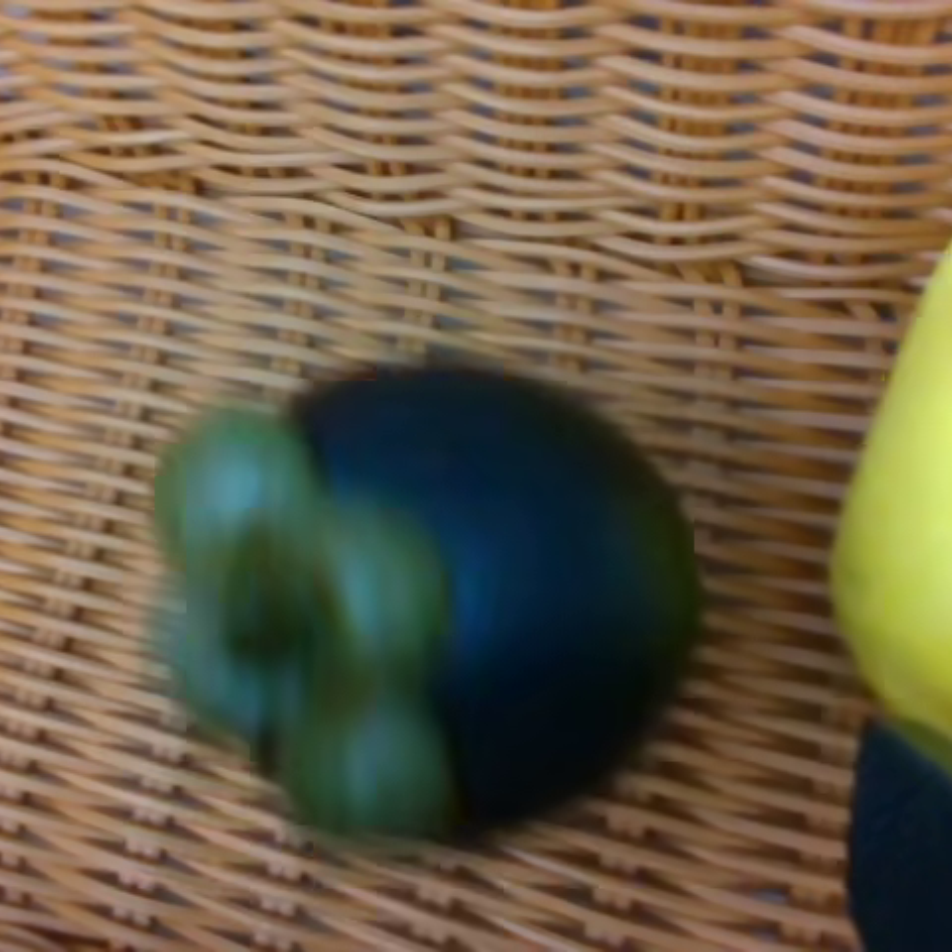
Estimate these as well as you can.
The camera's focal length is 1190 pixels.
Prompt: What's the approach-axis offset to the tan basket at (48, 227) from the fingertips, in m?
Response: 0.116

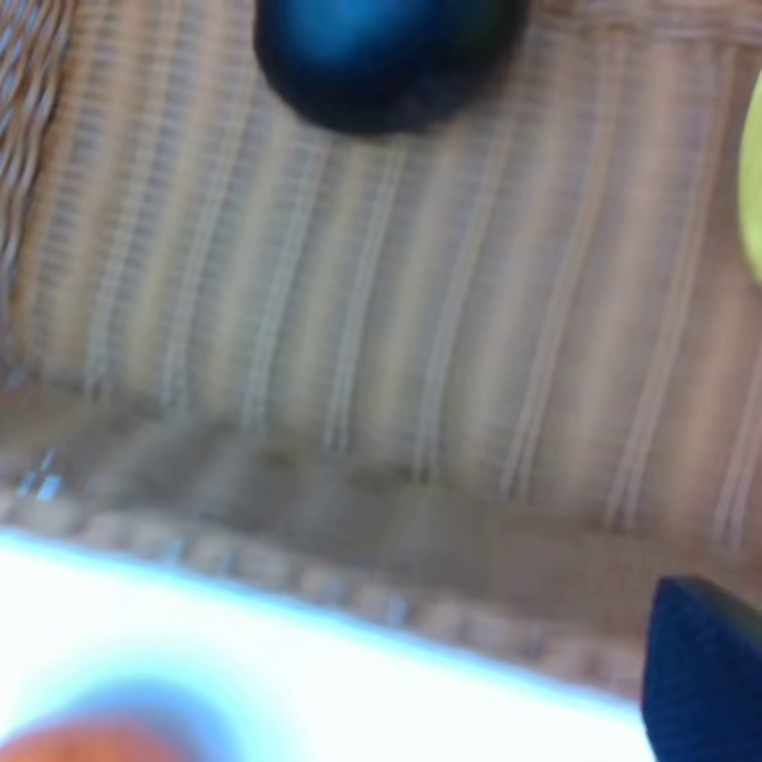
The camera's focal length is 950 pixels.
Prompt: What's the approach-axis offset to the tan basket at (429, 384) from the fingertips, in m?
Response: 0.133

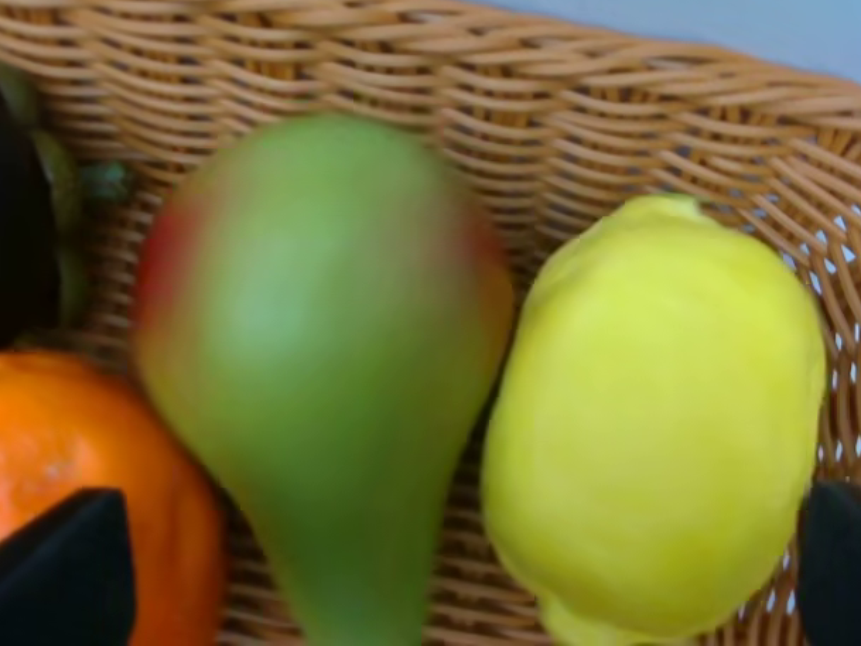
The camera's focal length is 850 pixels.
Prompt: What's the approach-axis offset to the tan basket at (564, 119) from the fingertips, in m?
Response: 0.074

